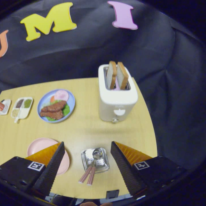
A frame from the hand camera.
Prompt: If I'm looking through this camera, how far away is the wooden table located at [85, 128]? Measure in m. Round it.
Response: 0.36 m

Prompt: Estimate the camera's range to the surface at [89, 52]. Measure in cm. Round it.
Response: 48 cm

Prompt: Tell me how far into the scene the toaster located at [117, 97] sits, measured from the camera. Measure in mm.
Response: 262 mm

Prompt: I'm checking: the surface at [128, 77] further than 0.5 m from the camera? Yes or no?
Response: no

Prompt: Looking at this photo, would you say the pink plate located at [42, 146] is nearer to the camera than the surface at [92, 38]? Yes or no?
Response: yes

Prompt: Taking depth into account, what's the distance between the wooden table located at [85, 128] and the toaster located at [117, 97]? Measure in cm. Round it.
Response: 20 cm

